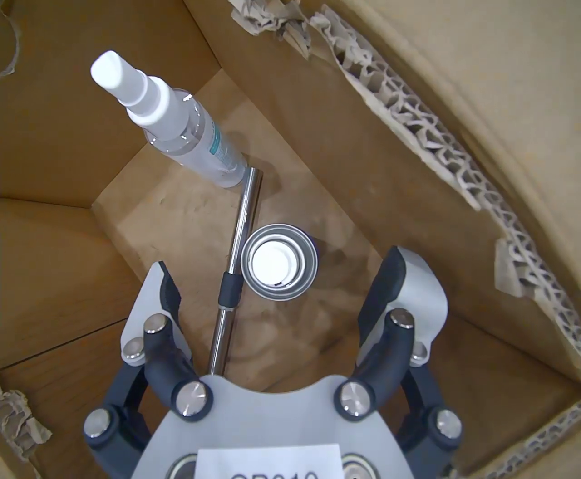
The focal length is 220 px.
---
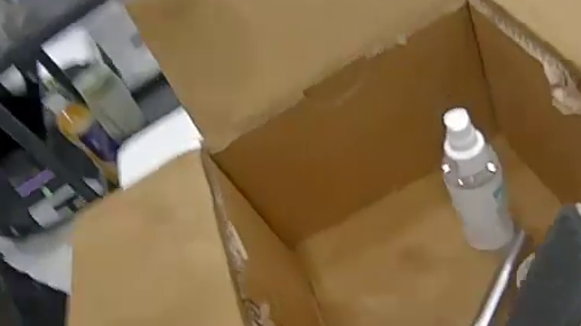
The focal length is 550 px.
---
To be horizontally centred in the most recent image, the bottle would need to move left.
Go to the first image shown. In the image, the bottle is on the left.
